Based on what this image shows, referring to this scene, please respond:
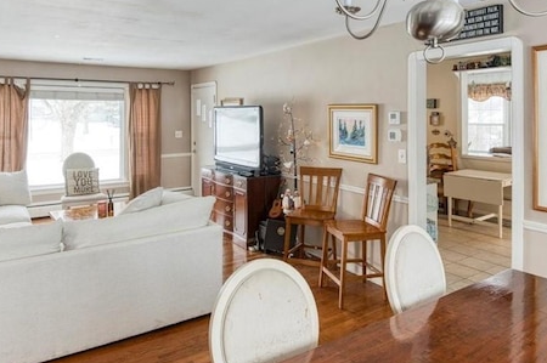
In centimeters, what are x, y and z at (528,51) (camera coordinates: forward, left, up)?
(273, -162, 84)

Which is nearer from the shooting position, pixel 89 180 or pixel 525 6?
pixel 525 6

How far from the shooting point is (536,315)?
164cm

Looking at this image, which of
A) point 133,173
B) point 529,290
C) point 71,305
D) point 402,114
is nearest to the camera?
point 529,290

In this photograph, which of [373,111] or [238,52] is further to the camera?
[238,52]

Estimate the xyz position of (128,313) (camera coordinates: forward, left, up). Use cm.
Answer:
(269, 97, -88)

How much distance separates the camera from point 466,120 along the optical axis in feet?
19.9

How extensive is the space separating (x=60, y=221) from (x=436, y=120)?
558cm

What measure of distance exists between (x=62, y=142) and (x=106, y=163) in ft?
2.42

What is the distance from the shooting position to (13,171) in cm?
545

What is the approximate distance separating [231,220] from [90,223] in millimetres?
2533

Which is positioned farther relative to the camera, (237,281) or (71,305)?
(71,305)

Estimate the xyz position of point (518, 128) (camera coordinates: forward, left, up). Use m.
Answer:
(2.80, -1.58, 0.36)

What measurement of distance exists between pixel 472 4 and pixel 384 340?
2.60 metres

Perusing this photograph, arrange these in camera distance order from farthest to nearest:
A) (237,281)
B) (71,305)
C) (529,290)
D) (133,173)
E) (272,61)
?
(133,173)
(272,61)
(71,305)
(529,290)
(237,281)

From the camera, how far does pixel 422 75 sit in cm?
346

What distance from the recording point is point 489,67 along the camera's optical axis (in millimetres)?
5608

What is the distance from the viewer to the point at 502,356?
4.45 ft

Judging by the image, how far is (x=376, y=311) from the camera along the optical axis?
3.35m

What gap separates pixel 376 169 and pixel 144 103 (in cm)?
416

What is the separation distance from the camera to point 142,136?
649 cm

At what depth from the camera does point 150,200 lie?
123 inches

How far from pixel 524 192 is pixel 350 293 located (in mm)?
1564
